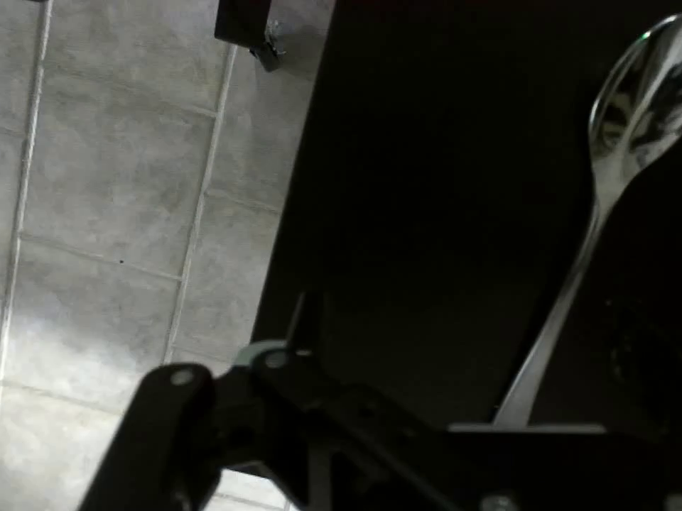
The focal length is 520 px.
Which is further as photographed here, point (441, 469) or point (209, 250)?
point (209, 250)

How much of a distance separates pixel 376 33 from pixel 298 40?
751 mm

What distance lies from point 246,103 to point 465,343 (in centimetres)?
78.4

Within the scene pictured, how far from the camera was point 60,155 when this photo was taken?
93.6 cm

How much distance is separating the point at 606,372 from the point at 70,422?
3.684 feet

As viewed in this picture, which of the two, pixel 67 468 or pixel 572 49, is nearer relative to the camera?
pixel 572 49

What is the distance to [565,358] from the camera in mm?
202

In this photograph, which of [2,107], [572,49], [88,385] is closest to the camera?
[572,49]

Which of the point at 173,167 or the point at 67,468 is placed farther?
the point at 67,468

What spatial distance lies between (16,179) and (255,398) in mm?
1018

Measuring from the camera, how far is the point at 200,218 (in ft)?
3.12

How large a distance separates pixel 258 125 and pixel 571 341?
78.6 centimetres

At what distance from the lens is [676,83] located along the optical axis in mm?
159

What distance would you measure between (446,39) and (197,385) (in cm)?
13.7

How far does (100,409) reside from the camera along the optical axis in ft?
3.49

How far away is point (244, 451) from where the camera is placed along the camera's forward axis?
116mm

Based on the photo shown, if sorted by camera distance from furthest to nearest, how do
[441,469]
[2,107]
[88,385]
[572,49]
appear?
[88,385], [2,107], [572,49], [441,469]

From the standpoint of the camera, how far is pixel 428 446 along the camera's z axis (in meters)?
0.08

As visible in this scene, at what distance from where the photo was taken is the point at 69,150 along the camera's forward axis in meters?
0.93

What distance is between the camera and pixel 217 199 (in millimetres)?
941

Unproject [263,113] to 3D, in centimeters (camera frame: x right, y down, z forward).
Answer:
(-13.1, -24.4, 90.1)

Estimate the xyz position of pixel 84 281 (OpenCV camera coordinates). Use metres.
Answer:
(-0.474, 0.048, 0.993)

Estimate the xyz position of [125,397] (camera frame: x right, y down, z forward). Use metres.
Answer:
(-0.424, 0.282, 1.052)
